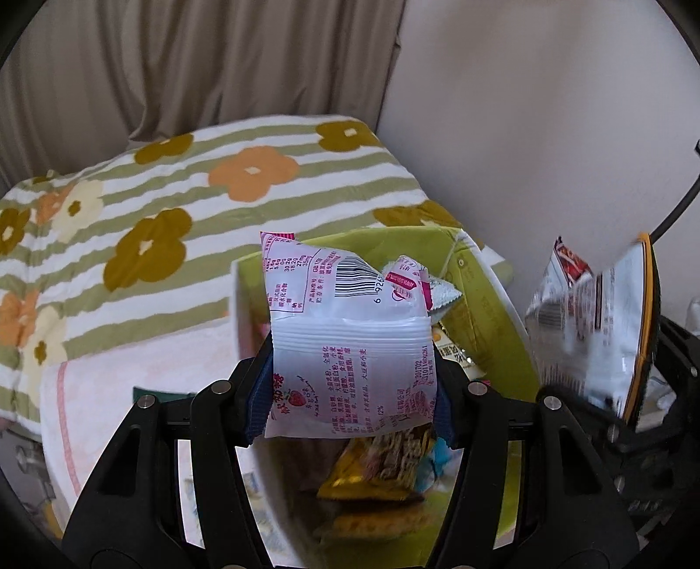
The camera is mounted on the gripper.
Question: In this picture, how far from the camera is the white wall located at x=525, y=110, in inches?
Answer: 21 in

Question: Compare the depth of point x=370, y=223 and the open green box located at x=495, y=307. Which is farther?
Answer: Point x=370, y=223

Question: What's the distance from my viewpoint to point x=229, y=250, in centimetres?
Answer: 62 cm

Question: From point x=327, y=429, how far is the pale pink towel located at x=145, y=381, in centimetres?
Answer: 30 cm

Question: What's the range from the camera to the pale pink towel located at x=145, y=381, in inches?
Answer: 10 in

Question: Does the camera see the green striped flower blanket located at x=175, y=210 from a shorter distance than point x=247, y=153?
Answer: Yes

